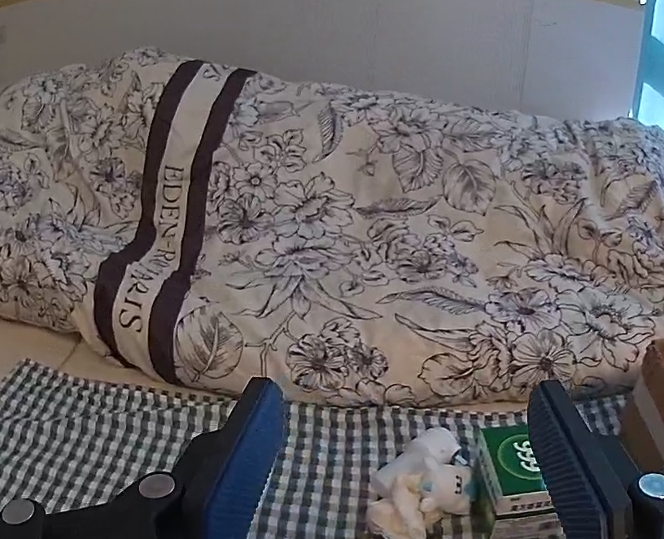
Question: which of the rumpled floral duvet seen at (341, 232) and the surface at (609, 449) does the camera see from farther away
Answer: rumpled floral duvet seen at (341, 232)

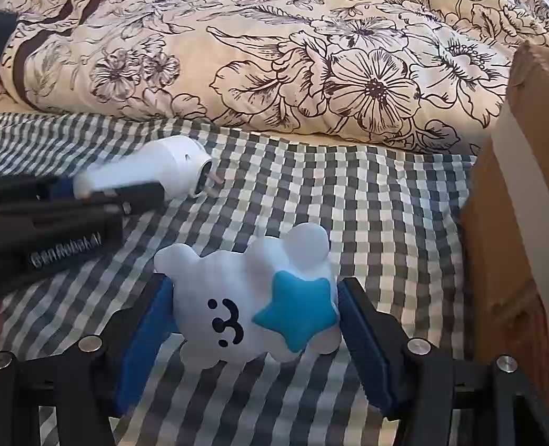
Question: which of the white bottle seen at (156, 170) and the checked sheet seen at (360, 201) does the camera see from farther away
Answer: checked sheet

